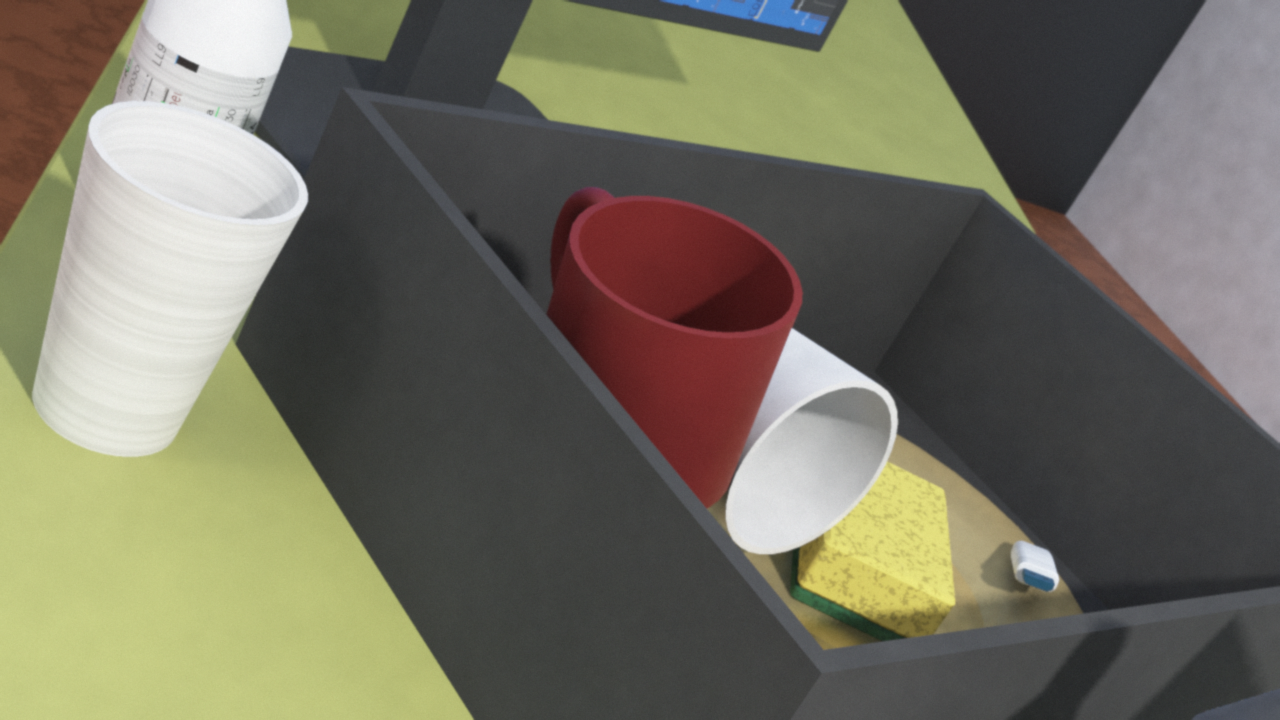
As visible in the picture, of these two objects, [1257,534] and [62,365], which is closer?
[62,365]

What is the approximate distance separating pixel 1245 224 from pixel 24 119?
2.62 metres

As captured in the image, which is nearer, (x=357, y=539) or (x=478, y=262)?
(x=478, y=262)

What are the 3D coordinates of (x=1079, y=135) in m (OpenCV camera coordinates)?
(1.075, -0.549, 4.136)

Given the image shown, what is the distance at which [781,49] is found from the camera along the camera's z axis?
1419 millimetres

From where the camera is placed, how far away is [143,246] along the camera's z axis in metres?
0.54

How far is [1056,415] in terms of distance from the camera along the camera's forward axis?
0.85m

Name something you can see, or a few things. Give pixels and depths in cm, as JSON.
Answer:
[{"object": "mug", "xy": [685, 286], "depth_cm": 61.7}, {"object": "cup", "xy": [157, 270], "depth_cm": 54.0}]

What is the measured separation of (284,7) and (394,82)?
0.688 feet

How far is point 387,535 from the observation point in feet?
1.96

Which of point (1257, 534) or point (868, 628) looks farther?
point (1257, 534)

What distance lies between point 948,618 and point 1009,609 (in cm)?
3.9

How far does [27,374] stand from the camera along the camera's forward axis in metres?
0.60

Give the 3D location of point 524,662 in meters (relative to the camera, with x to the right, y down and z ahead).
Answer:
(-0.037, 0.096, 0.539)

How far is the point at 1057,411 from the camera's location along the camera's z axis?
0.85m

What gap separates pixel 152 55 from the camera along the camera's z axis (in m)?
0.67

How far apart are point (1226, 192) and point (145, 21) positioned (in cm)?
350.1

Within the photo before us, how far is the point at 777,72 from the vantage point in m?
1.36
